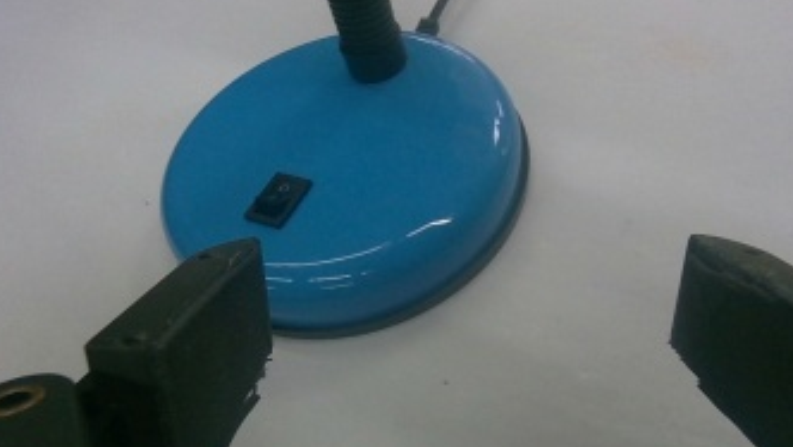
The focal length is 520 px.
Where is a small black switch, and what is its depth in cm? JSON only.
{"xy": [275, 204], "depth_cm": 17.3}
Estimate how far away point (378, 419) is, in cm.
15.4
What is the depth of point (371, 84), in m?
0.201
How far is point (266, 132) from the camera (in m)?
0.195
